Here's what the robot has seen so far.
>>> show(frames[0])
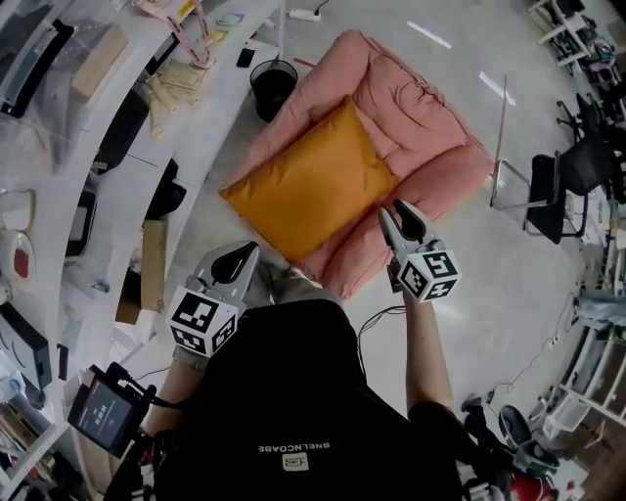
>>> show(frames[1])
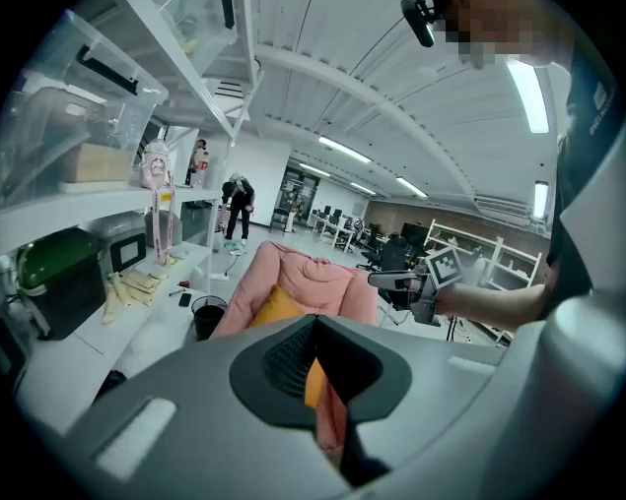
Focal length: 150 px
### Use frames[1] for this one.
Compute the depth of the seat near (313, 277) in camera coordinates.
0.74 m or so.

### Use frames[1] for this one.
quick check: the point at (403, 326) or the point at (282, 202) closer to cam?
The point at (403, 326), I think.

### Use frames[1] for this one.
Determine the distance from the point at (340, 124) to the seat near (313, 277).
I get 3.17 m.

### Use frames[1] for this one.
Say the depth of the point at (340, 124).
The point at (340, 124) sits about 2.39 m away.

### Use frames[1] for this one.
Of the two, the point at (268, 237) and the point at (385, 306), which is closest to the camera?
It's the point at (385, 306).

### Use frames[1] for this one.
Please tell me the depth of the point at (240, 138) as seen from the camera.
The point at (240, 138) sits about 3.52 m away.

